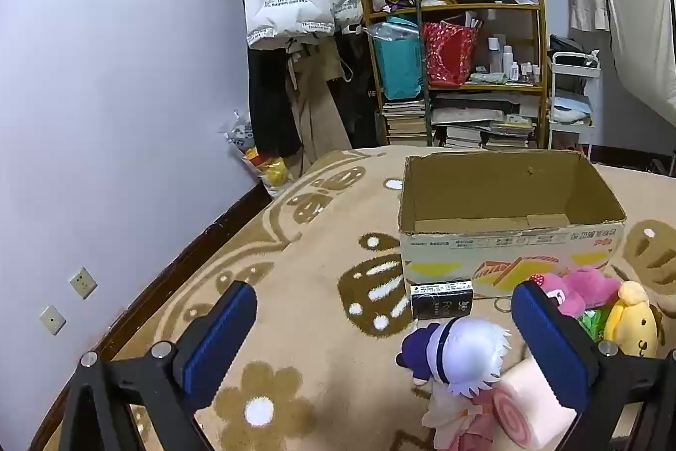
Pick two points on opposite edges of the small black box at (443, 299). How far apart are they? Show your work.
Real span ≈ 6.4 cm
Opposite edges: (410, 303), (473, 297)
Apparent span = √((473 - 410)² + (303 - 297)²) = 63 px
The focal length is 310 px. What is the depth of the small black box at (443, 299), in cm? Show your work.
Depth = focal length · real span / apparent span = 310 · 6.4 / 63 = 31.5 cm
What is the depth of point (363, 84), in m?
1.283
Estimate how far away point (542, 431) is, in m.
0.158
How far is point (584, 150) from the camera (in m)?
1.251
